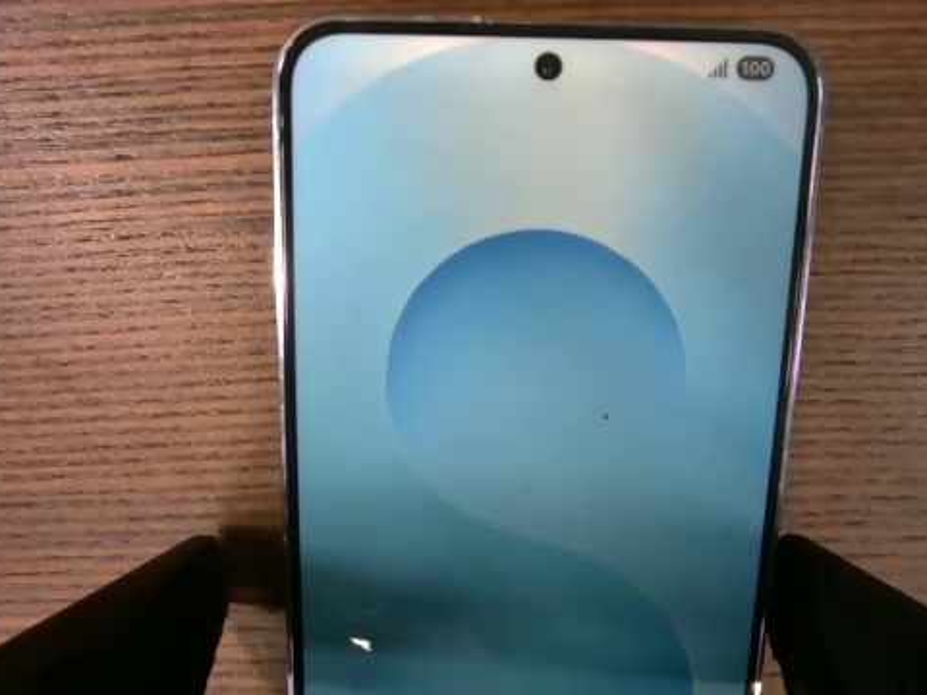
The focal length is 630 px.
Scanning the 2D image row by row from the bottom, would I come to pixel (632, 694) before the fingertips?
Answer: yes
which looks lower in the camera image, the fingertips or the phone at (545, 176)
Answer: the fingertips
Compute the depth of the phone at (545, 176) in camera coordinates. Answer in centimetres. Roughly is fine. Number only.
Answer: 8
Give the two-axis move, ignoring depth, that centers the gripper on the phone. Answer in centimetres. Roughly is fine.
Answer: 1 to the right and 6 up
